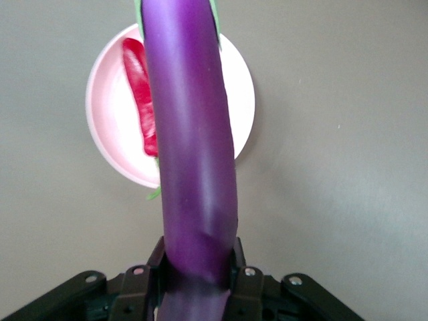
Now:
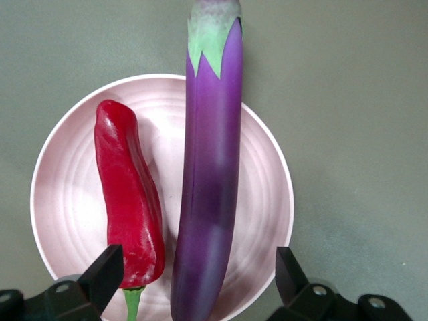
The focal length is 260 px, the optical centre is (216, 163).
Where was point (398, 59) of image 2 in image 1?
out of view
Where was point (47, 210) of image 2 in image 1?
[99, 121]
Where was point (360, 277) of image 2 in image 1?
[310, 141]
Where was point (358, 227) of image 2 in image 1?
[305, 106]
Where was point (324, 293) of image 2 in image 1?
on the gripper
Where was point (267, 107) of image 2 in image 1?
[231, 33]
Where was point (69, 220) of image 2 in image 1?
[113, 128]
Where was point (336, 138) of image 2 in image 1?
[281, 47]
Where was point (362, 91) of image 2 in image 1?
[295, 11]
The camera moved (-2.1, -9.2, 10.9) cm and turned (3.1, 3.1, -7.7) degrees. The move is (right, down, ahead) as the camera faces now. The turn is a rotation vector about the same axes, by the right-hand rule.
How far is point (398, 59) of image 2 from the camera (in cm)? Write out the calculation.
In image 1: out of view, so can't triangulate
Depth by eye ≈ 20.8 cm
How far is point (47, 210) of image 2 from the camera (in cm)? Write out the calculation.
In image 1: (99, 121)
Lens distortion: small
With the camera's turn undone = (99, 121) rotated by (-3.1, -3.1, 7.7) degrees = (89, 118)
Parallax in y = 118 - 210 = -92 px
Pixels from centre = 118 - 163 = -45 px
Depth = (focal length × move down - pixels from centre × move ahead) / parallax = (260 × (-9.2) - (-45) × 10.9) / (-92) = (-2392 - (-490.5)) / (-92) = -1901.5 / (-92) = 20.7 cm
